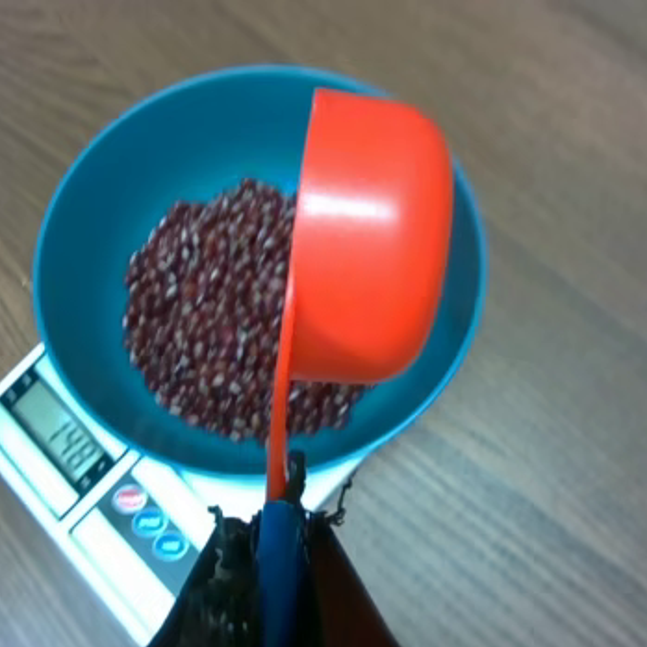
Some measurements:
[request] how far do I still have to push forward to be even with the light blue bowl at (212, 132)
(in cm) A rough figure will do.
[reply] Something like 21 centimeters.
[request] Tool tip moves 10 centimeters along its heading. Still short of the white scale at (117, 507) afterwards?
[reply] Yes
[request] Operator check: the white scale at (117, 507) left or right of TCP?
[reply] Should be left.
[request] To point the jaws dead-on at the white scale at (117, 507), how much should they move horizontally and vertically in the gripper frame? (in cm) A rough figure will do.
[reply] Aligning the claw with the white scale at (117, 507) in the gripper's frame takes 8 centimeters to the left and 12 centimeters down.
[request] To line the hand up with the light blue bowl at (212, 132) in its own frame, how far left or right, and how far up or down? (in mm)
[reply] To line the gripper up with the light blue bowl at (212, 132) in its own frame, it should move 37 millimeters to the left and 40 millimeters up.
